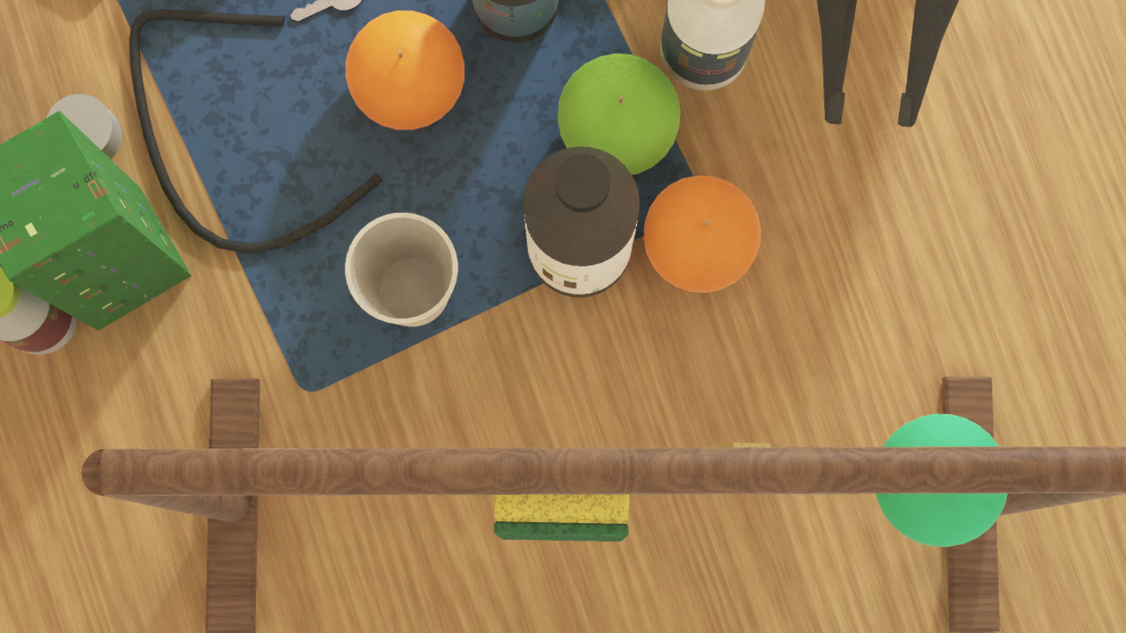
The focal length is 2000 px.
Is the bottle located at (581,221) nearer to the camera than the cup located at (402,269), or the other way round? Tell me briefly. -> The bottle, I think.
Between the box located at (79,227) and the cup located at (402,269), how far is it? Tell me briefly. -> Straight line: 0.26 m.
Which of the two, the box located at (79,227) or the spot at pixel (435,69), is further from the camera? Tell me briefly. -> The spot at pixel (435,69), by depth.
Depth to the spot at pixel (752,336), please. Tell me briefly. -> Approximately 1.28 m.
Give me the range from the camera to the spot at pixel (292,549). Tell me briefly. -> It's roughly 1.26 m from the lens.
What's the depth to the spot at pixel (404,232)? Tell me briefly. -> The camera is 1.23 m from the spot at pixel (404,232).
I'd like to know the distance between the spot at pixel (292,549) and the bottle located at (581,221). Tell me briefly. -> Looks like 0.31 m.
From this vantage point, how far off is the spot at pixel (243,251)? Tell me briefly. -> Roughly 1.28 m from the viewpoint.
